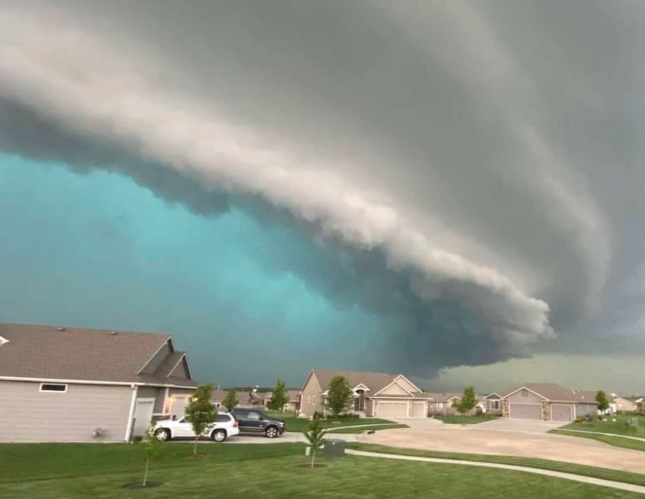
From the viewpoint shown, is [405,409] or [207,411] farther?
[405,409]

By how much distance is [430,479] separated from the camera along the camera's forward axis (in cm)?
1623

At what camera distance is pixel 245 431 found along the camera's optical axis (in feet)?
106

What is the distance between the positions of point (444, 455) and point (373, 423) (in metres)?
31.9

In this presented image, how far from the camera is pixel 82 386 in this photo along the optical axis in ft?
87.9

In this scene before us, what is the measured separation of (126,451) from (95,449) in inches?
64.8

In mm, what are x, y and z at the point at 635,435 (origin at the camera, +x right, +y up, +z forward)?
(30973, -18418, 44031)

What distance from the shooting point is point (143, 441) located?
24281mm

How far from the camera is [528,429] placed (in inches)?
1951

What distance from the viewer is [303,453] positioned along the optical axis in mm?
23219

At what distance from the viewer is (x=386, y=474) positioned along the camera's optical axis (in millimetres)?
17094

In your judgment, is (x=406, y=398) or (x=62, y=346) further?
(x=406, y=398)

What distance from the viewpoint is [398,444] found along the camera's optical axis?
29.0 metres

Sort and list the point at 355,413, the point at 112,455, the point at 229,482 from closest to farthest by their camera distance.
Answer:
the point at 229,482 < the point at 112,455 < the point at 355,413

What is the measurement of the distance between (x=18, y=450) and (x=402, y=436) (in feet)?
84.1

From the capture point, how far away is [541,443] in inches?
1305

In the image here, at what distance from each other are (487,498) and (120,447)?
19.2m

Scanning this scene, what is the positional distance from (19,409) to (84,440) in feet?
13.5

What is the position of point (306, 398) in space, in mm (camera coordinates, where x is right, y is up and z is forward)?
(-2812, -25878, 77125)

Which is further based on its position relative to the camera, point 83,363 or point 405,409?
point 405,409

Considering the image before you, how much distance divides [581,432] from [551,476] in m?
35.5

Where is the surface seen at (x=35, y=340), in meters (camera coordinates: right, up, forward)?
(-19.33, -6.12, 29.95)

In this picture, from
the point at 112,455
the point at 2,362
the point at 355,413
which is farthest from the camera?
the point at 355,413
